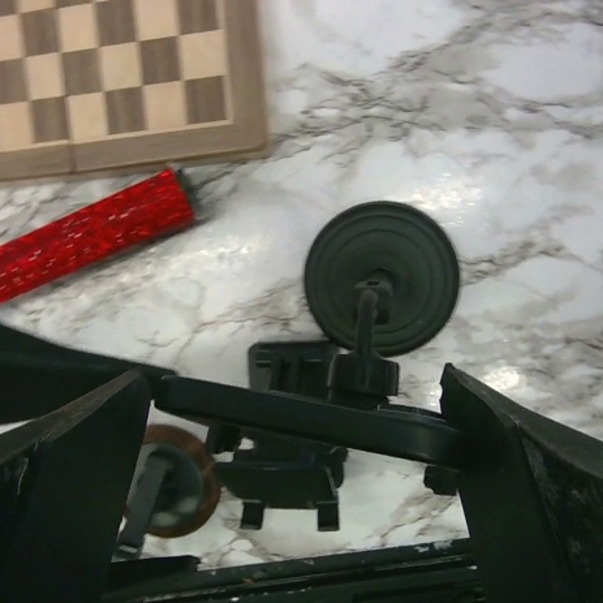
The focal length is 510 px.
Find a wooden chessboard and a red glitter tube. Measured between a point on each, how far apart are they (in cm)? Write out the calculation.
Wooden chessboard: at (13, 90), depth ≈ 37.2 cm
Red glitter tube: at (151, 209), depth ≈ 35.6 cm
Difference across the image ≈ 14.2 cm
Depth difference = 37.2 - 35.6 = 1.6 cm
Distance = √(difference across the image² + depth difference²) = √(14.2² + 1.6²) = 14.3 cm
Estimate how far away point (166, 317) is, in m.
0.401
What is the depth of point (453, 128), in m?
0.363
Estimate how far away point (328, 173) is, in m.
0.376
